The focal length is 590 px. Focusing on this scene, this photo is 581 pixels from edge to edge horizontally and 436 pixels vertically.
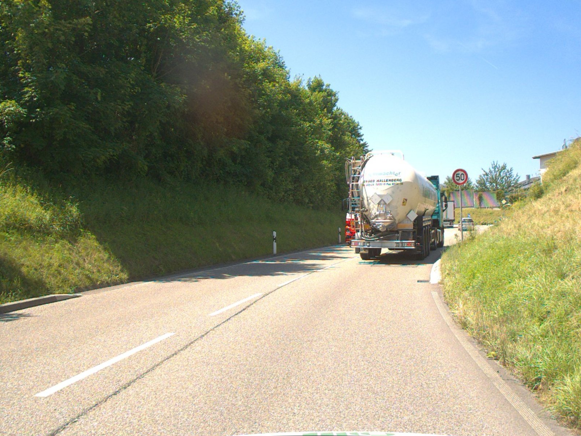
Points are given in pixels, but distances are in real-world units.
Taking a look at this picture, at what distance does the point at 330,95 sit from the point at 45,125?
38.8 meters

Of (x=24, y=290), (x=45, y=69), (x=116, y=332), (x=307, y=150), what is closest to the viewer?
(x=116, y=332)

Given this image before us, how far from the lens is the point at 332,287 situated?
13.4 meters

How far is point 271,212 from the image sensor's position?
110 ft

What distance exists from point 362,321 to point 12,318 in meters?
5.46

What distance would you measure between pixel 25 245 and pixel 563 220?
1161cm

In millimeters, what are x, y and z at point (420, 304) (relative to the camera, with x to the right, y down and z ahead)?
(2402, 1525, 10746)

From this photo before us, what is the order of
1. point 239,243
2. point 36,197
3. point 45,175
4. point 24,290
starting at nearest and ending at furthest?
point 24,290 → point 36,197 → point 45,175 → point 239,243

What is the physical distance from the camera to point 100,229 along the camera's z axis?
17.3 meters

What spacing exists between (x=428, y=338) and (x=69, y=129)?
1282 centimetres

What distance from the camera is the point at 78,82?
17876 mm

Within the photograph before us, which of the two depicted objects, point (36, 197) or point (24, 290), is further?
point (36, 197)

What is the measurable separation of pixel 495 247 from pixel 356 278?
13.8 feet

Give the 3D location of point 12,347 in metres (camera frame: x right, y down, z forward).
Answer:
(-3.34, 1.49, 7.24)

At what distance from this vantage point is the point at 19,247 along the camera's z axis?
1347 cm

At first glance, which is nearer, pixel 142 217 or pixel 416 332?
pixel 416 332

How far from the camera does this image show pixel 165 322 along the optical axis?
8965 mm

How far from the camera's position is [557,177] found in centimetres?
2056

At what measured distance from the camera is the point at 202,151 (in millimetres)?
26960

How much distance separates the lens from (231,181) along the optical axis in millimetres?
32856

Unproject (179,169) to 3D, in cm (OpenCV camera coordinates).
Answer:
(-517, -216, 2755)

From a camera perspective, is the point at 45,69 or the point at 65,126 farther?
the point at 45,69

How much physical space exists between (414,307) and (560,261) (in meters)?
3.32
